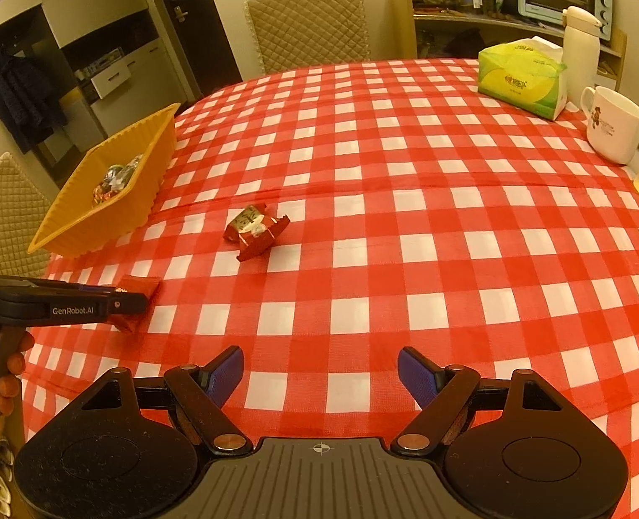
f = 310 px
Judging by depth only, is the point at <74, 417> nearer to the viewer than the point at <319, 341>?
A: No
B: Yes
B: Yes
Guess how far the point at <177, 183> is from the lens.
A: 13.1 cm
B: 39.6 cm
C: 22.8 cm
B: 39.6 cm
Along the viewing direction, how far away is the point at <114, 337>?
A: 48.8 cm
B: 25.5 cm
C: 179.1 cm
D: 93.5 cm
B: 25.5 cm
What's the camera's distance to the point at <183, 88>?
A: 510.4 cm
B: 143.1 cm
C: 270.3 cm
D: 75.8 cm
C: 270.3 cm
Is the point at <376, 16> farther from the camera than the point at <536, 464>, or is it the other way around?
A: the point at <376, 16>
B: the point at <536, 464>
A: the point at <376, 16>
